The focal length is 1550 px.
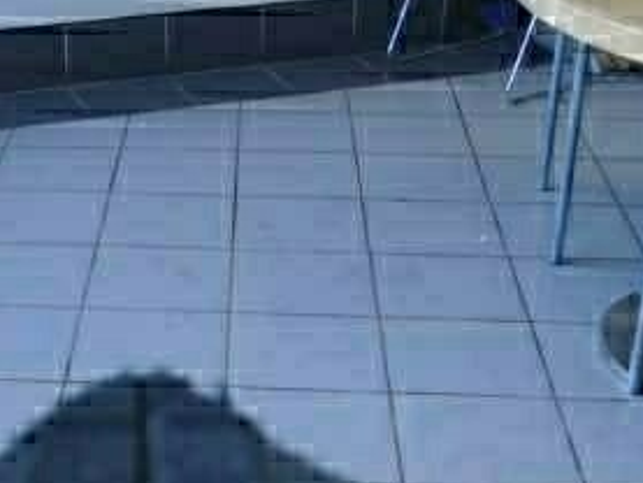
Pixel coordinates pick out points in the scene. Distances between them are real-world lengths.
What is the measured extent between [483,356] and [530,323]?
0.14m

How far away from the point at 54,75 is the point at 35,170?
0.38 m

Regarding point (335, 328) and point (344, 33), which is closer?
point (335, 328)

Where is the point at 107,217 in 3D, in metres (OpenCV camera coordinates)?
(-0.403, -0.048, 2.892)

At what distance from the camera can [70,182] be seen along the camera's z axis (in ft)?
9.92

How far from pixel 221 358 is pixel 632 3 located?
83.1cm

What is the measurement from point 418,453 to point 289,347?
13.73 inches

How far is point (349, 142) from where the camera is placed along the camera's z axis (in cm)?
322.5

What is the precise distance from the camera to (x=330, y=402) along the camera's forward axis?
2346 millimetres

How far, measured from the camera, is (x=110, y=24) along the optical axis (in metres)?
3.38

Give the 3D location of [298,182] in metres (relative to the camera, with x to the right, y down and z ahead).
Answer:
(-0.047, -0.117, 3.047)

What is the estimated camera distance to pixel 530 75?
360.9 cm

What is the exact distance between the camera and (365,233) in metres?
2.86

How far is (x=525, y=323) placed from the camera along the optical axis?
2.58 metres

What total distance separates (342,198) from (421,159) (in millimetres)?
251

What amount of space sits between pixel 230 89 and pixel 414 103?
0.40 meters

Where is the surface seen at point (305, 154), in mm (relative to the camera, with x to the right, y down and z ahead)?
(-34, -178, 3172)

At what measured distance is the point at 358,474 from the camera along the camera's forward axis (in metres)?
2.17

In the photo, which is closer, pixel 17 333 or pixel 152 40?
pixel 17 333

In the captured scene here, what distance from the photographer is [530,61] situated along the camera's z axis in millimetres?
3661

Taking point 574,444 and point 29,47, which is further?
point 29,47
